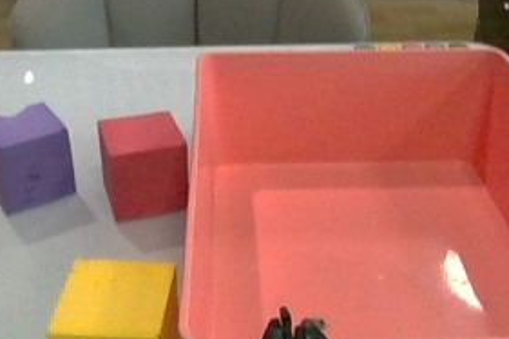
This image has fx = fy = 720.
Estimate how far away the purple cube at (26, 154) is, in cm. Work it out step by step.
Actual size ~ 7.5 cm
Edges: (17, 114), (39, 204)
Size in pixels = sqrt((39 - 17)**2 + (204 - 114)**2) = 93 px
Depth = focal length * actual size / size in pixels = 720 * 7.5 / 93 = 58.1 cm
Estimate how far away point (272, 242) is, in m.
0.547
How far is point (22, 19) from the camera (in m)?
0.962
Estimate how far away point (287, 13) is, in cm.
103.6
